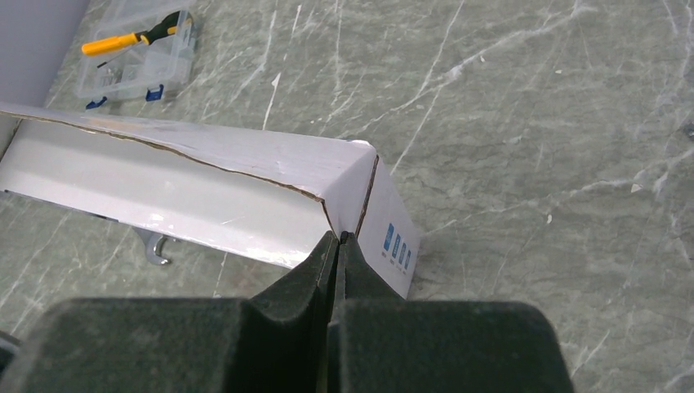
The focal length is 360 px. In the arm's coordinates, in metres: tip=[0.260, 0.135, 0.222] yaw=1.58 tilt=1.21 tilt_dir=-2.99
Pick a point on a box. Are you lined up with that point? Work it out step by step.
Box: at (244, 191)
Where the gripper would land if lowered vertically: (425, 280)
Gap right in the picture ≈ -0.054 m
Gap up in the picture ≈ 0.028 m
Picture right, in the arm's axes = (cos(yaw), sin(yaw)) = (cos(1.58), sin(1.58)) = (-0.009, 1.000)
Picture up, in the arm's axes = (-sin(yaw), cos(yaw)) = (-1.000, -0.009)
Move = gap right * picture right + gap up * picture up = -0.054 * (-0.009, 1.000) + 0.028 * (-1.000, -0.009) = (-0.028, -0.054) m
New position = tip + move = (0.260, 0.135) + (-0.028, -0.054) = (0.232, 0.081) m
Length of the move = sqrt((-0.028)^2 + (-0.054)^2) = 0.061 m
Lined up (within 0.02 m)? 0.061 >= 0.02, so no
